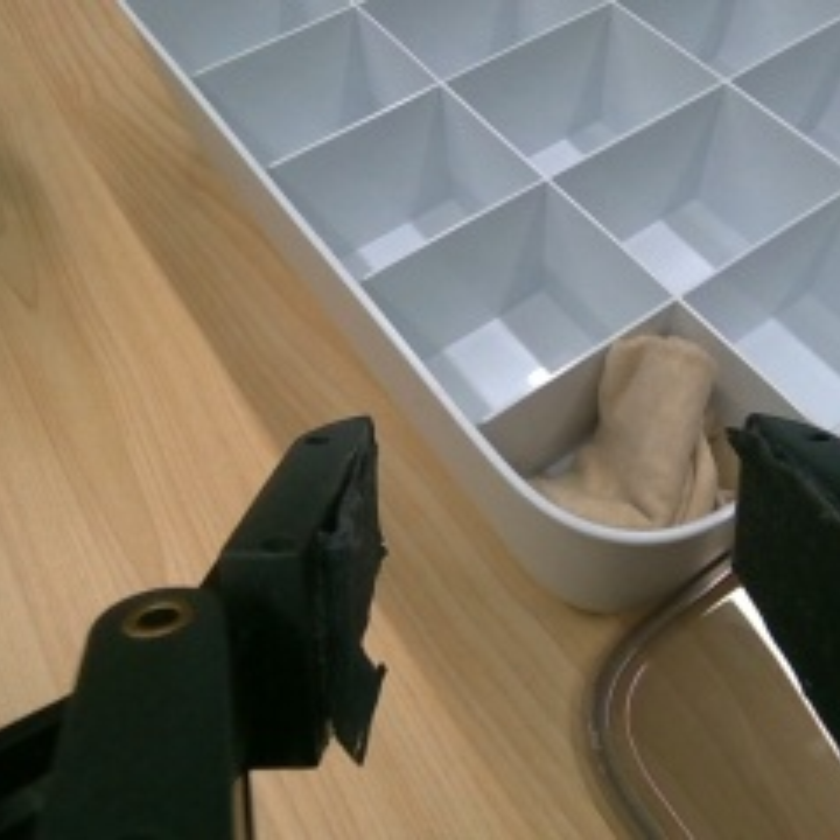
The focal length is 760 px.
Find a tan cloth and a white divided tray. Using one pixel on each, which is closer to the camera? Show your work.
Tan cloth: pixel (638, 481), depth ≈ 20.4 cm
White divided tray: pixel (806, 183), depth ≈ 26.0 cm
Depths: 20.4 < 26.0
Closer to the camera: tan cloth
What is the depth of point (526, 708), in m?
0.222
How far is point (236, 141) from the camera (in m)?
0.228
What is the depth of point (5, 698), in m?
0.229
